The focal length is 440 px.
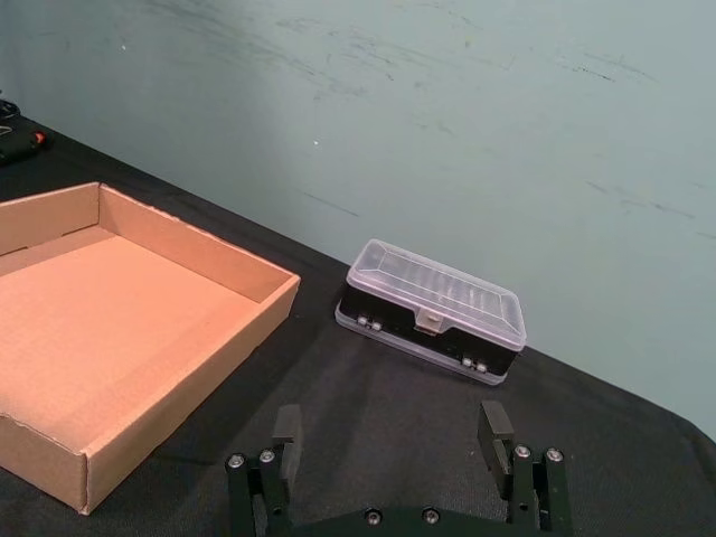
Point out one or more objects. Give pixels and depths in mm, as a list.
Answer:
- box (432,311): 355 mm

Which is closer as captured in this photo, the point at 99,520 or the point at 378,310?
the point at 99,520

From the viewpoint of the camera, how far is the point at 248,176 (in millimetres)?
786

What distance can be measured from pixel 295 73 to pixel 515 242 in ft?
1.41

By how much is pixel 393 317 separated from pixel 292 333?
0.08 metres

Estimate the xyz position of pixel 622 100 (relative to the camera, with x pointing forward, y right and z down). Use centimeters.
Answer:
(55.8, 34.0, -21.7)

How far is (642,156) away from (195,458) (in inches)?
24.55

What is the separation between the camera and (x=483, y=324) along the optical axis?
1.178 feet

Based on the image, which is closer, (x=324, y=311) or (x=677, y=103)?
(x=324, y=311)

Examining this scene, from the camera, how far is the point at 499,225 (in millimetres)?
667

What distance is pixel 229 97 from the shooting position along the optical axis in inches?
29.29

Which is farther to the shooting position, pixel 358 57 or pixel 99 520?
pixel 358 57

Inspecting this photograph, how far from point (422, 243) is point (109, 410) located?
55.1 cm

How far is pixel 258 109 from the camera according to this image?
0.73 metres

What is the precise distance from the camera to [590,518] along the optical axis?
0.944ft

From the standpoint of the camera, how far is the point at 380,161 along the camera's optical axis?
0.69m

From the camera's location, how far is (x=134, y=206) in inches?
14.58

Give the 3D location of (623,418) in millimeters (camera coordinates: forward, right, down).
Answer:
(391, 239, 134)
